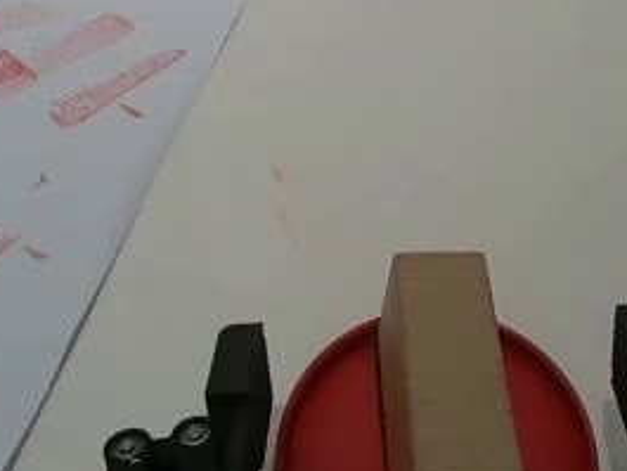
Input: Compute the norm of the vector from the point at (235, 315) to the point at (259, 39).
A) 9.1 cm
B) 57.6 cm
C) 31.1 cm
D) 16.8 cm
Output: A
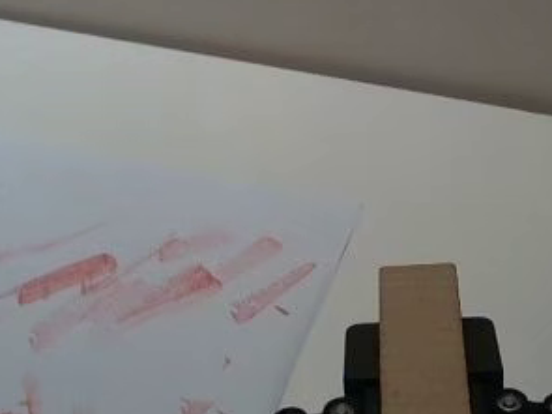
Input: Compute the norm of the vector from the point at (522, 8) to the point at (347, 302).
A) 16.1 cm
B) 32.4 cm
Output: A
